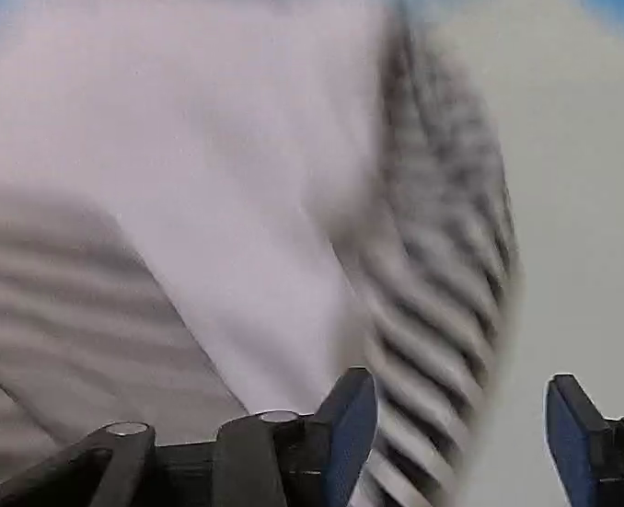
### How far from the camera would you say the spot at pixel (x=393, y=354) is?
approx. 250 mm

### Of the spot at pixel (x=144, y=398) and the spot at pixel (x=520, y=0), is the latter farther from the camera?
yes

### the depth at the spot at pixel (x=562, y=339)?
approx. 282 mm

### depth of the spot at pixel (x=420, y=465)
approx. 242 mm

### What distance separates the spot at pixel (x=597, y=355) from the spot at pixel (x=520, y=0)?
approx. 258 mm

### nearer the camera? the spot at pixel (x=232, y=502) or the spot at pixel (x=597, y=355)
the spot at pixel (x=232, y=502)

### Judging from the image, how far is the spot at pixel (x=393, y=354) from the spot at pixel (x=420, y=465)?
approx. 42 mm

